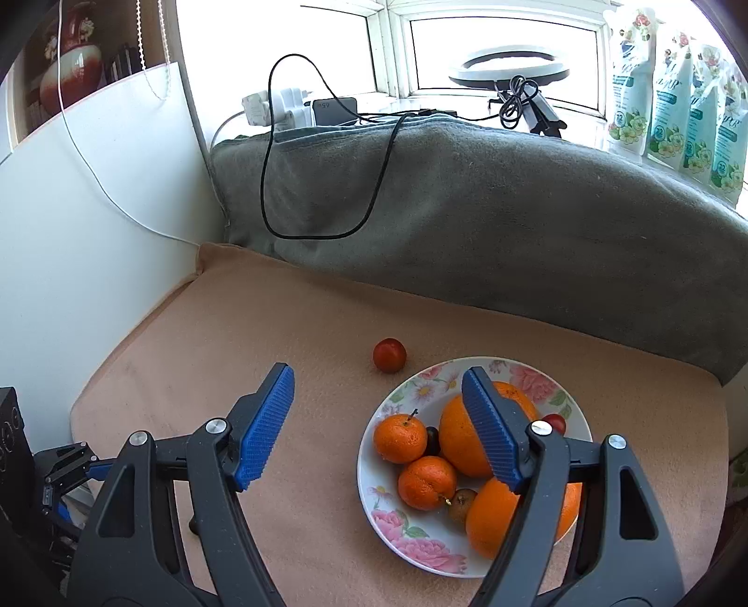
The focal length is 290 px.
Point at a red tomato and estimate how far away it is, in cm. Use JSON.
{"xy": [391, 355], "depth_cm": 25.5}
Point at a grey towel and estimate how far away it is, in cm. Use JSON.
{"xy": [567, 235], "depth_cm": 18.9}
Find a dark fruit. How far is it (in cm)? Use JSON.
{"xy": [461, 504], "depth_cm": 14.8}
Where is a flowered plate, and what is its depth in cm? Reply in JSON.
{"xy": [424, 538], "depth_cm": 13.8}
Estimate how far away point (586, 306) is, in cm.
22.0
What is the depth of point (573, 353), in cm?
23.2
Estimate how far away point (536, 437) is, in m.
0.066
